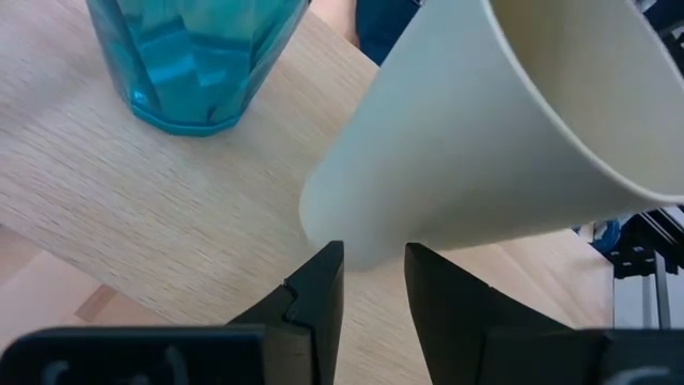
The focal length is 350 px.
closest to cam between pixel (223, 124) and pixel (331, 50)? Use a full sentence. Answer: When pixel (223, 124) and pixel (331, 50) are compared by distance to the camera, the closer is pixel (223, 124).
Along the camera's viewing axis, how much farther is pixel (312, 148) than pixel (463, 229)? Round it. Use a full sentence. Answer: The depth of pixel (312, 148) exceeds that of pixel (463, 229) by 10 centimetres.
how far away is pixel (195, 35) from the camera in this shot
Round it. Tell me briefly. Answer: From the lens, pixel (195, 35) is about 11 centimetres away.
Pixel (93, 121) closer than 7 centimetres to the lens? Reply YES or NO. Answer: NO
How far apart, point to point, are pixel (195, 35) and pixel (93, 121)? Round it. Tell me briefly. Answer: The Euclidean distance from pixel (195, 35) to pixel (93, 121) measures 8 centimetres.
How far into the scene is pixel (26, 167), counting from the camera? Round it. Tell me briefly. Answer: The z-distance from the camera to pixel (26, 167) is 13 centimetres.
